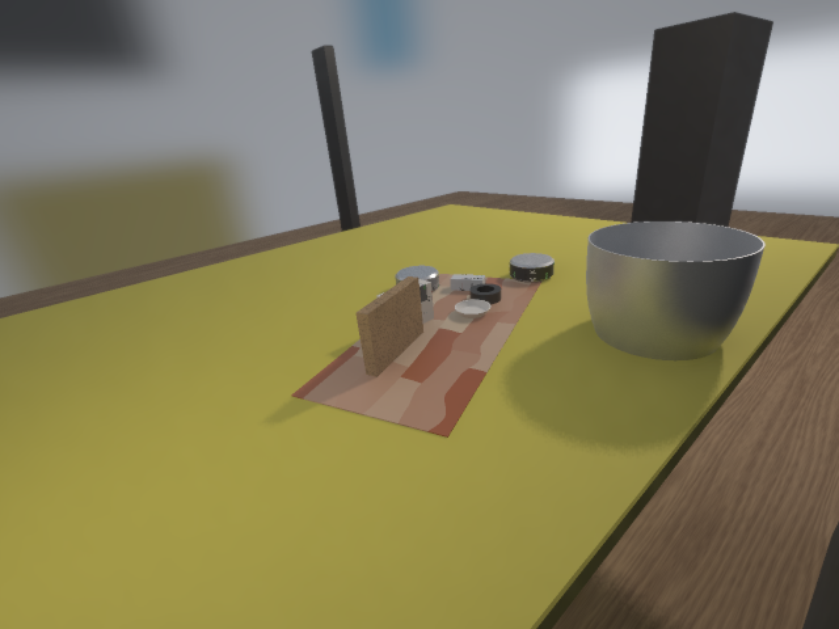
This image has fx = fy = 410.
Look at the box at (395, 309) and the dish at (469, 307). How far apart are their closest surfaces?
7.1 cm
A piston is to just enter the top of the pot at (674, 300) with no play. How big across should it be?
18.9 cm
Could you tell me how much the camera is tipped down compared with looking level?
24 degrees
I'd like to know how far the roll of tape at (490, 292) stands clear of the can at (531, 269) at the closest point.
7.5 cm
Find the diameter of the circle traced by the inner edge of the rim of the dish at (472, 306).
5.6 cm
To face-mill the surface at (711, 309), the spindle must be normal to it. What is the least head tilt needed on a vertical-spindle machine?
85 degrees
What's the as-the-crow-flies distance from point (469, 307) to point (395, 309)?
19.1 cm
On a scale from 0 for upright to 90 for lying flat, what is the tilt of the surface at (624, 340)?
17 degrees
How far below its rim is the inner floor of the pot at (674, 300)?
13.2 cm
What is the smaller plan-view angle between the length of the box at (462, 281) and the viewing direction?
68 degrees
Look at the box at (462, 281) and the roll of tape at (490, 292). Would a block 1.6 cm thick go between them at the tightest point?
No
